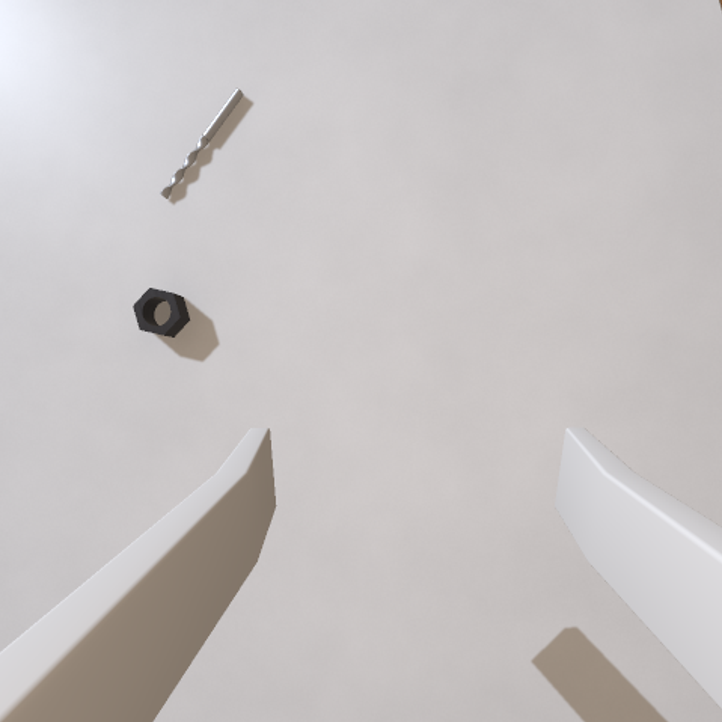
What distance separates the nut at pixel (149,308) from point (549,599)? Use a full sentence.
The distance separating the nut at pixel (149,308) and point (549,599) is roughly 7.2 inches.
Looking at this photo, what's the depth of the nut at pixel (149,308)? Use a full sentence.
Relative to the camera, the nut at pixel (149,308) sits at a depth of 7.3 inches.
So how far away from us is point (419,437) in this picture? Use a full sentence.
Measured from the camera, point (419,437) is 7.0 inches away.
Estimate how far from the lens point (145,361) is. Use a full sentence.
The z-distance from the camera to point (145,361) is 7.5 inches.
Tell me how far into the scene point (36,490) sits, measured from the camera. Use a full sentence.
From the viewpoint of this photo, point (36,490) is 7.5 inches away.
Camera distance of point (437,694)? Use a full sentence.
The camera sees point (437,694) at a depth of 6.8 inches.
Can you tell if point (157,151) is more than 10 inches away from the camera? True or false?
false
